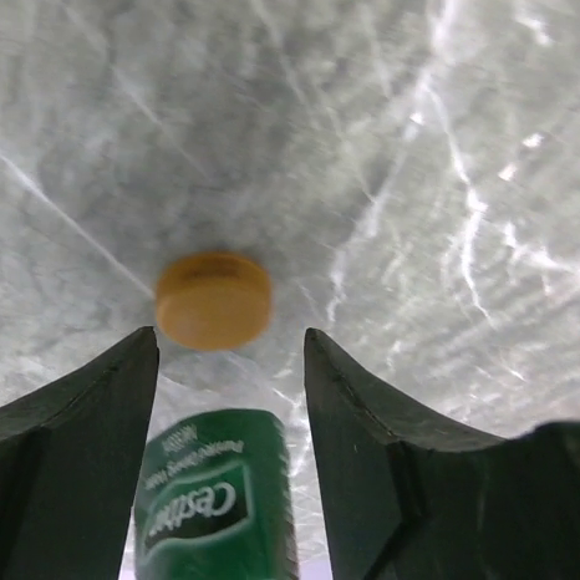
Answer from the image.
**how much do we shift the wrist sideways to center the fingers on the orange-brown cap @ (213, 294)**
0.005 m to the left

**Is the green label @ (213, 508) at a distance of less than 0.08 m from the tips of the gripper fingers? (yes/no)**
Yes

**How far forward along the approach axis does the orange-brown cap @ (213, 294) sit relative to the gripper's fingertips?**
0.015 m

